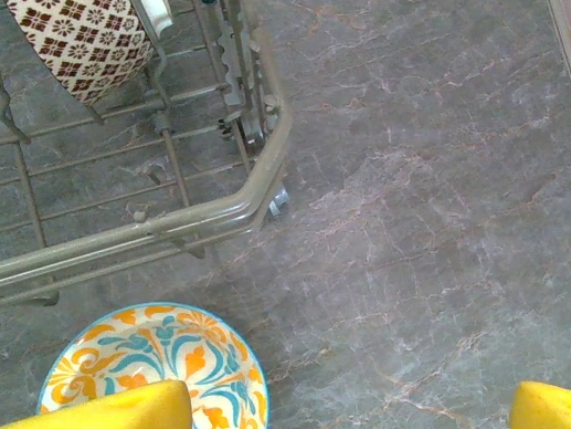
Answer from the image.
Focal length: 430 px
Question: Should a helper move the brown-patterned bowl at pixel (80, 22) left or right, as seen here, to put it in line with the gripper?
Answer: Right.

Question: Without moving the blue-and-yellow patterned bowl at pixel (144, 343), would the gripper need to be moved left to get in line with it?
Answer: Yes.

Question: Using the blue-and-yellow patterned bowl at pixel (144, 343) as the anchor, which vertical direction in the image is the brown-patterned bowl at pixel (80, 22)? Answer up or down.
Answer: Up.

